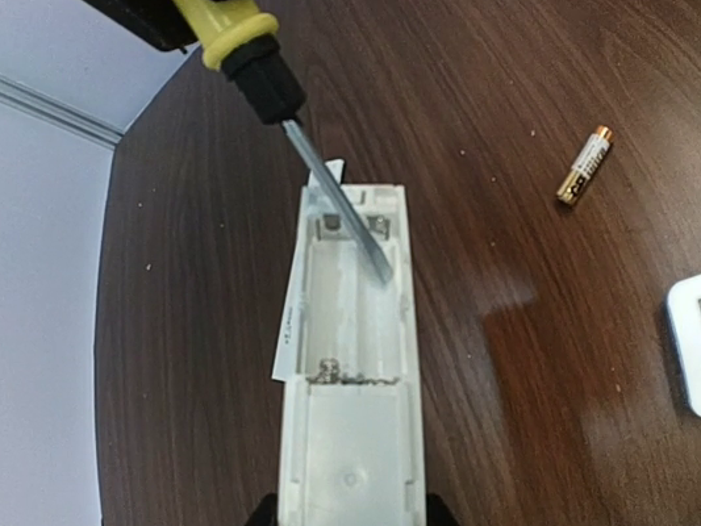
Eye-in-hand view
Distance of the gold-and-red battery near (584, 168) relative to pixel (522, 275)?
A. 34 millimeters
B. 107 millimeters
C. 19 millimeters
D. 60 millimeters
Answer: D
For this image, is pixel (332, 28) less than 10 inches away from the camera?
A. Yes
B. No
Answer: B
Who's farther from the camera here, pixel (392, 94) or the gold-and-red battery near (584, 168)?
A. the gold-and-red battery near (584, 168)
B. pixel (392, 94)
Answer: B
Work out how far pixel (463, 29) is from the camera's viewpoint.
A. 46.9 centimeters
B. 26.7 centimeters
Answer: B
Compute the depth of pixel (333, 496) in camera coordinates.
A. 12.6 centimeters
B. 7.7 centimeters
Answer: B
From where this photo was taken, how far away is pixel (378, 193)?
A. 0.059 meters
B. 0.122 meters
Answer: B
